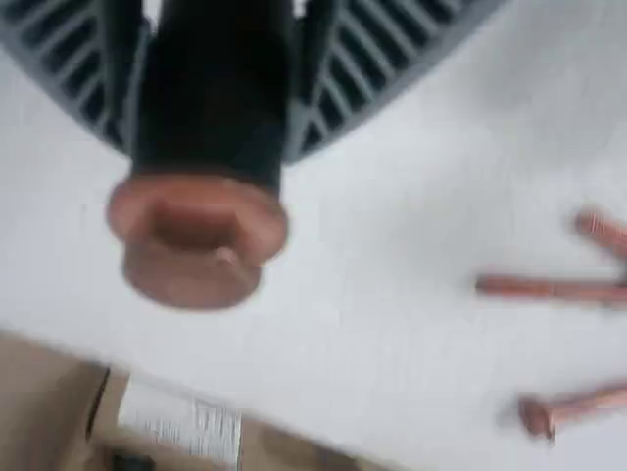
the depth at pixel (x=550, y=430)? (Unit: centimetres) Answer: Looks like 24.6 centimetres.
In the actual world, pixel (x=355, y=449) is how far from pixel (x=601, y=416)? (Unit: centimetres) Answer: Straight line: 14.0 centimetres.
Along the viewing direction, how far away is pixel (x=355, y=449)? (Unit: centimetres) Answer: 26.7 centimetres, roughly.
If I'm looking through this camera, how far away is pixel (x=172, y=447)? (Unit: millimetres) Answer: Somewhere near 288 millimetres.
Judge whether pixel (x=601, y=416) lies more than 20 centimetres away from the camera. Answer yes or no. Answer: yes
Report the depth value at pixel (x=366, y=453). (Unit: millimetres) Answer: Depth: 264 millimetres.
